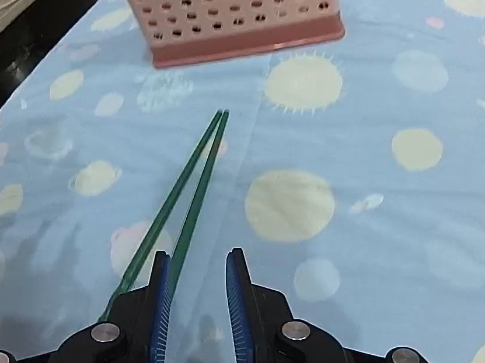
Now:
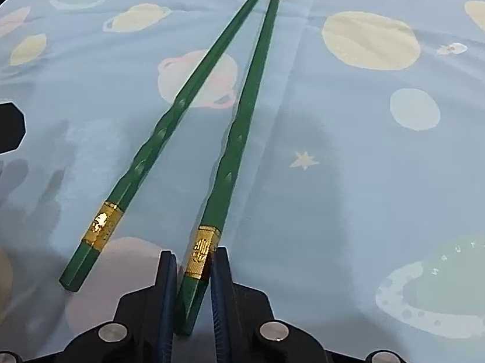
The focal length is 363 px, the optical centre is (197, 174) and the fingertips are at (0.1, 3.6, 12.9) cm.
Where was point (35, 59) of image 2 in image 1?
[14, 213]
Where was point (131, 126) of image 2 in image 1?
[92, 296]
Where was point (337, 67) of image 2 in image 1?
[253, 241]
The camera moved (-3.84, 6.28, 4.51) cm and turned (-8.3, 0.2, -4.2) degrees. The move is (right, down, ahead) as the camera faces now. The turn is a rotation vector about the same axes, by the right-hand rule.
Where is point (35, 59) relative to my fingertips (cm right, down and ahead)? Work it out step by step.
Same point in image 1: (14, 213)
Lens distortion: too large to triangulate
Depth ~ 23.3 cm
Right of the camera ~ -11.6 cm
Down from the camera ~ -8.3 cm
Offset = (right, down, depth) - fingertips = (-11.6, -8.3, 23.3) - (0.1, 3.6, 12.9) = (-11.7, -11.9, 10.4) cm
Is that point where the fingertips would close? no
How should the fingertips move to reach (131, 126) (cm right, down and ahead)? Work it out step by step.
Same point in image 1: (92, 296)
Lens distortion: too large to triangulate
Depth ~ 17.3 cm
Right of the camera = (x - centre x) * depth / focal length = (131 - 197) * 17.3 / 363 = -3.1 cm
Down from the camera = (y - centre y) * depth / focal length = (126 - 174) * 17.3 / 363 = -2.3 cm
Offset = (right, down, depth) - fingertips = (-3.1, -2.3, 17.3) - (0.1, 3.6, 12.9) = (-3.2, -5.9, 4.4) cm
Is that point where the fingertips would close? no
